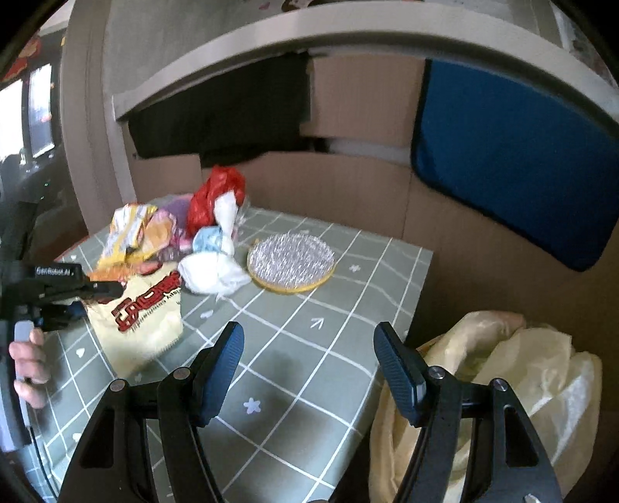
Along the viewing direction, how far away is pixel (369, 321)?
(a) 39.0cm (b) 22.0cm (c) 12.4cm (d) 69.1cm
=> (b) 22.0cm
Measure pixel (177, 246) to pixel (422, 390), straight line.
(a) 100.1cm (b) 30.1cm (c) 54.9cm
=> (b) 30.1cm
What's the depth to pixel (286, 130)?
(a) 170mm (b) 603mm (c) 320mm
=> (c) 320mm
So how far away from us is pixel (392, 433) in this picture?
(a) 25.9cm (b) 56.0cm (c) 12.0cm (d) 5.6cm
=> (c) 12.0cm
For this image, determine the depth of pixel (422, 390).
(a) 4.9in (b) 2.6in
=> (b) 2.6in
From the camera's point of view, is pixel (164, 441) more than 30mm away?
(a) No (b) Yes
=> (b) Yes
